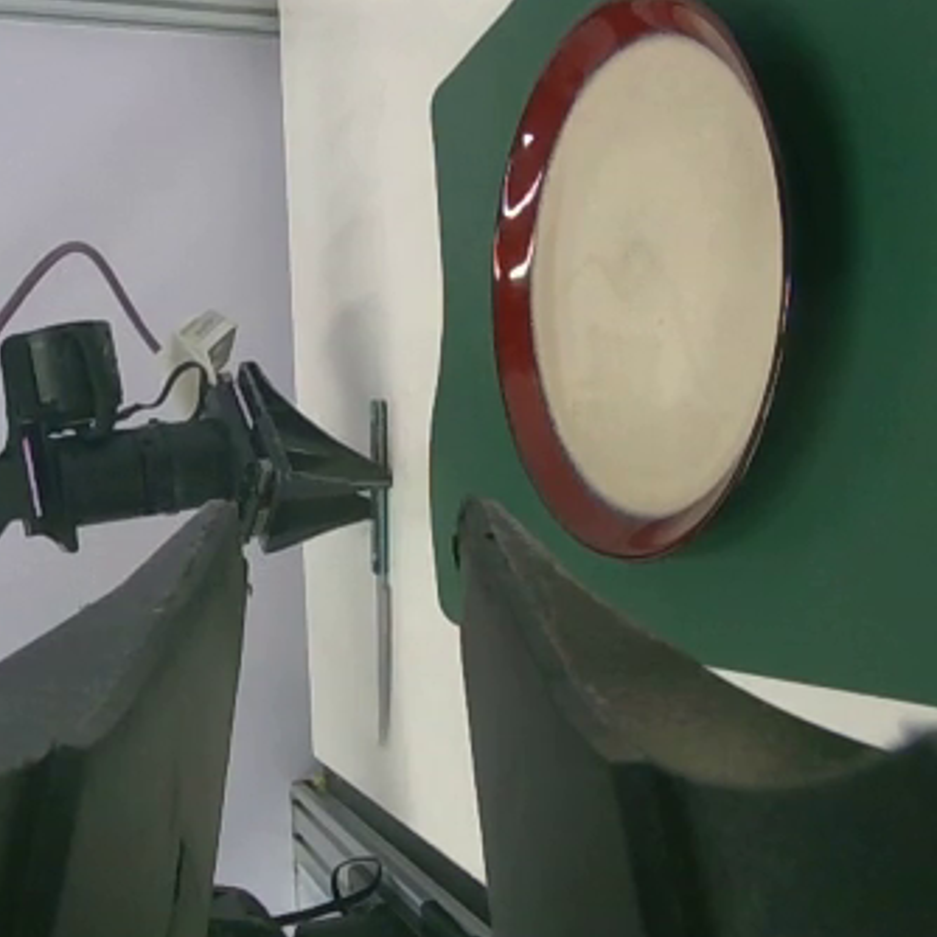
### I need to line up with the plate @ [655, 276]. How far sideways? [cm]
10 cm to the right.

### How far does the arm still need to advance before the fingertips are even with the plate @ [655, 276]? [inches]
8 in.

